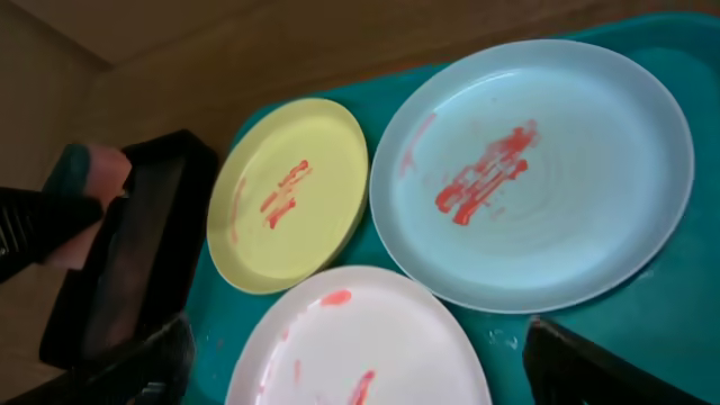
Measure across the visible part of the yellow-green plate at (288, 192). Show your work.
Actual span ≈ 18.7 cm
Edge pixels: (236, 287), (341, 106)
Span in pixels = √((341 - 236)² + (287 - 106)²) = 209 px
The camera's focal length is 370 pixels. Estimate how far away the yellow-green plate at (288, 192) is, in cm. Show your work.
Depth = focal length · actual span / span in pixels = 370 · 18.7 / 209 = 33.1 cm
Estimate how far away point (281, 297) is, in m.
0.309
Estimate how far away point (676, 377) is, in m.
0.170
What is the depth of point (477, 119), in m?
0.272
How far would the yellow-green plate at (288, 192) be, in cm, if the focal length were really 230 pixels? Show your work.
Depth = focal length · actual span / span in pixels = 230 · 18.7 / 209 = 20.6 cm
